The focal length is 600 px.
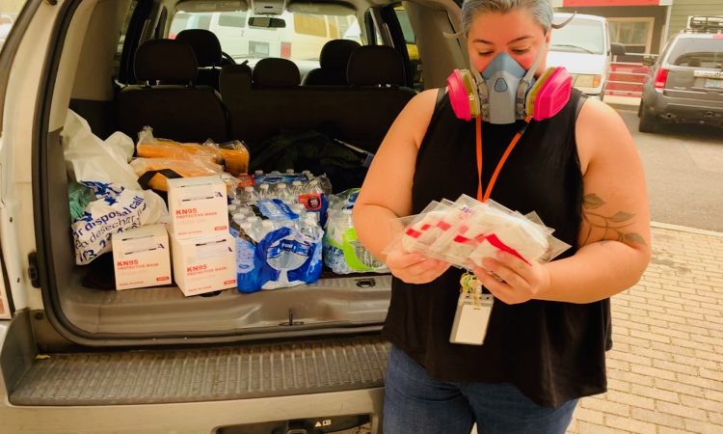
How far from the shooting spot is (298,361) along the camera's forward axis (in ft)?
6.66

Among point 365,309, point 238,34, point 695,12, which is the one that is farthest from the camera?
point 695,12

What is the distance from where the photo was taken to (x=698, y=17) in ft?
38.5

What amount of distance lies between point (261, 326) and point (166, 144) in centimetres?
141

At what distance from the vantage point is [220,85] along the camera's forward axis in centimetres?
349

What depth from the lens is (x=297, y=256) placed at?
7.72ft

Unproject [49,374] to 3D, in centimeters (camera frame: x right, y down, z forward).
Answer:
(-98, 49, 190)

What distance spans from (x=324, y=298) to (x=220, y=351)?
0.44 m

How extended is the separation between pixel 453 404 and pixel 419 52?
241 cm

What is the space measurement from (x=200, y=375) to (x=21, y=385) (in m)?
0.52

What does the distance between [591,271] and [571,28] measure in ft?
39.3

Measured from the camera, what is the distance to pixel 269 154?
3371 millimetres

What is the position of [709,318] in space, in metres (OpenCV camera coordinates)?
(2.27, 0.66, 3.93)

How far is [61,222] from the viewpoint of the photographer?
2.13 meters

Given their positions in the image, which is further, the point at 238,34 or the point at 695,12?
the point at 695,12

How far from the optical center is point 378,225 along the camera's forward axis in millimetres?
1501

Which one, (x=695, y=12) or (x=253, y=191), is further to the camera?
(x=695, y=12)

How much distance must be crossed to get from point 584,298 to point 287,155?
2.28 meters

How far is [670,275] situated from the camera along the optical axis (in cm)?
460

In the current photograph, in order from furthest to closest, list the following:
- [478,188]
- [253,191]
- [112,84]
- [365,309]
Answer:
[112,84] → [253,191] → [365,309] → [478,188]

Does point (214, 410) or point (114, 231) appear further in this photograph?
point (114, 231)

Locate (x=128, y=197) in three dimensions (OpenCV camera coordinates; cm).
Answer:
(-95, -8, 248)

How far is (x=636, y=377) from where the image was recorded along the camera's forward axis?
321 centimetres
